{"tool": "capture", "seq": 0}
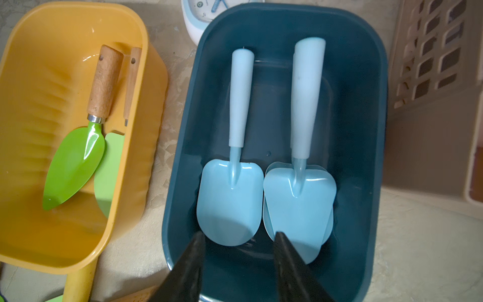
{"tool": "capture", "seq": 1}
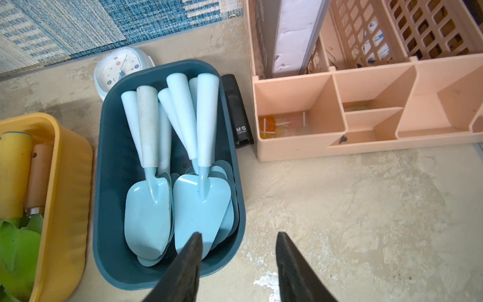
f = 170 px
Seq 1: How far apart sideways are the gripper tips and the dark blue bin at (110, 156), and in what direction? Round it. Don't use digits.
seventeen centimetres to the left
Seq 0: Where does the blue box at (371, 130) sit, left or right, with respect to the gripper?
right
